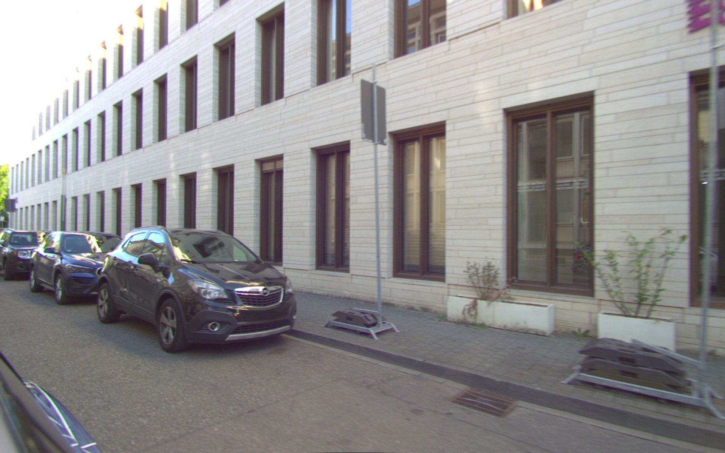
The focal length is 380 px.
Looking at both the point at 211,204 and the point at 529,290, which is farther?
the point at 211,204

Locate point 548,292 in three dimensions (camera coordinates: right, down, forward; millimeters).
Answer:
(3114, 1070, 6137)

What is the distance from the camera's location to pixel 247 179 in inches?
439

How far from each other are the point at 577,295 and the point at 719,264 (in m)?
2.73

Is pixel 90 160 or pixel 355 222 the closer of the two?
pixel 355 222

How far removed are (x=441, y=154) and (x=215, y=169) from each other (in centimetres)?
809

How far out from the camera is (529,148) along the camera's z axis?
738 cm

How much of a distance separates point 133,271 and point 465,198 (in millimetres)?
5532

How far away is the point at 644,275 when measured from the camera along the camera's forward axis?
5.17 meters

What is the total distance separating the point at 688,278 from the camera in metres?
4.83

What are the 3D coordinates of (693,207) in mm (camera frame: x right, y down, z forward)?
(4330, -216, 4845)

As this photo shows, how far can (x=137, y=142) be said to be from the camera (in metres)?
17.4

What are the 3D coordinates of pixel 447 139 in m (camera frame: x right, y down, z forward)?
(1.81, -1.66, 7.51)

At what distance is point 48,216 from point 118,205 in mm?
12824

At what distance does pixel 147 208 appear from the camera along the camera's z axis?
15815 mm

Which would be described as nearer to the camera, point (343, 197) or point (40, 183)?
point (343, 197)

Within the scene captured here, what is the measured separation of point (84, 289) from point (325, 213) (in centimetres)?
550

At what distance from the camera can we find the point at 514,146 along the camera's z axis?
6.53 metres

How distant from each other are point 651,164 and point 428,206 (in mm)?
3659

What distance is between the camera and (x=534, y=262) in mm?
7601

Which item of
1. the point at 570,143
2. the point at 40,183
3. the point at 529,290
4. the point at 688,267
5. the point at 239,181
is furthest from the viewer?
the point at 40,183

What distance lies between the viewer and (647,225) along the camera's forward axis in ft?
16.9

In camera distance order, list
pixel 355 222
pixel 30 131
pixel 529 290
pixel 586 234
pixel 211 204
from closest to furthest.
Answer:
pixel 529 290 → pixel 355 222 → pixel 211 204 → pixel 586 234 → pixel 30 131
